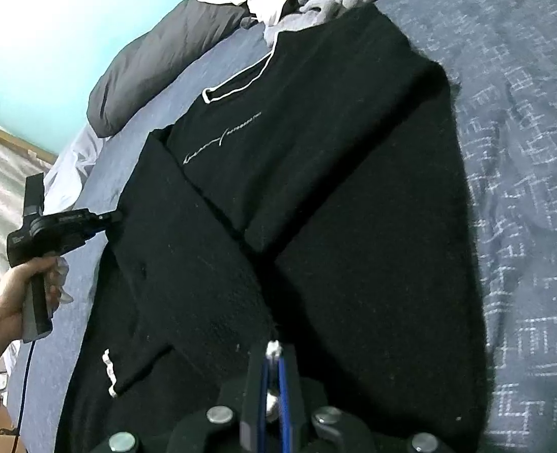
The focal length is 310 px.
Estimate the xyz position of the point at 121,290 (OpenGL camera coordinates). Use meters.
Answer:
(-0.186, -0.071, -0.330)

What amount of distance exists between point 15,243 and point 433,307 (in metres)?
0.414

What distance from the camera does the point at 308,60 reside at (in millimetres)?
268

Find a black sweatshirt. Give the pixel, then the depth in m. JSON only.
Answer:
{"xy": [322, 168], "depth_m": 0.184}

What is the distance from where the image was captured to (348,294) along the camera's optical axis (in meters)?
0.147

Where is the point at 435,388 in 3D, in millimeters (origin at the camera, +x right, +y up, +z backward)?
(62, -60, -97)

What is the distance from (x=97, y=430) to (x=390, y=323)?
1.001 feet

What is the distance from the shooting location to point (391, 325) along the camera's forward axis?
125 millimetres

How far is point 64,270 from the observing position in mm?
335

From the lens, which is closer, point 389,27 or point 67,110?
point 389,27

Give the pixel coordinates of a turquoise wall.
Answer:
(17, 16)

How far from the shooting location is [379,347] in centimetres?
12.3

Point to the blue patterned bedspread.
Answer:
(551, 178)

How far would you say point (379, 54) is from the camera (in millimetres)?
185

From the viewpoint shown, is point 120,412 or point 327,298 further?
point 120,412

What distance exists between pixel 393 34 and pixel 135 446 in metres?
0.262

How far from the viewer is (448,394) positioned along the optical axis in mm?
93

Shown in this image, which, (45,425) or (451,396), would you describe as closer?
(451,396)

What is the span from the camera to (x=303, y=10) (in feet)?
1.321

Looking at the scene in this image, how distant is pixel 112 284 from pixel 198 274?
0.206 m
